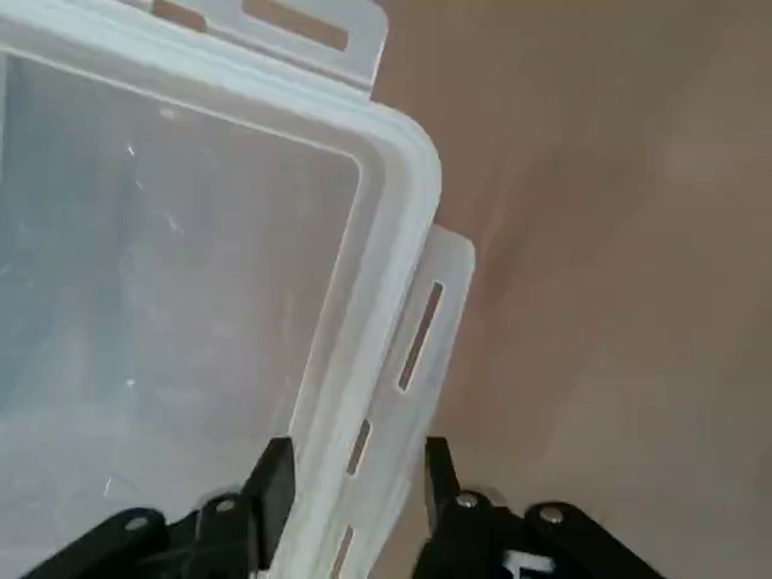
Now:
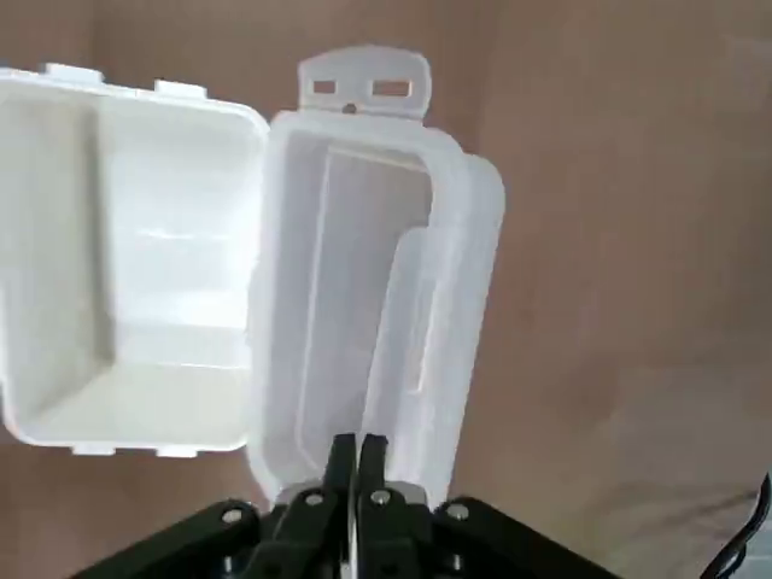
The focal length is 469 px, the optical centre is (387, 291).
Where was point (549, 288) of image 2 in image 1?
[501, 394]
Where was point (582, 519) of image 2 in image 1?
out of view
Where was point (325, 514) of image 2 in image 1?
on the gripper
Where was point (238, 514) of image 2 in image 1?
on the gripper
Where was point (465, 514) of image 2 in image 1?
on the gripper
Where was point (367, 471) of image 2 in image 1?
on the gripper
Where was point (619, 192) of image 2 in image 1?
[646, 258]
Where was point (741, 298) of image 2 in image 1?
out of view
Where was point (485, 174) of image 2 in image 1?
moved
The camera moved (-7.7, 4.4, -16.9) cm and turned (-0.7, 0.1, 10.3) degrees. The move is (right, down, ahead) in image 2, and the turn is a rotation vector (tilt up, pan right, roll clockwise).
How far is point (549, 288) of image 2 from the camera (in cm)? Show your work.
Same point in image 1: (501, 394)
Lens distortion: small
Without the rotation = (501, 394) rotated by (0.7, -0.1, -10.3) degrees = (516, 366)
Disparity in y = 366 - 288 = 78 px
Pixels from centre = 366 - 291 = 75 px
Depth = (focal length * move down - pixels from centre * move ahead) / disparity = (469 * 4.4 - 75 * (-16.9)) / 78 = (2063.6 - (-1267.5)) / 78 = 3331.1 / 78 = 42.7 cm
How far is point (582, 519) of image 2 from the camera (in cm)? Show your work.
Same point in image 1: out of view, so can't triangulate
Depth ~ 51.9 cm
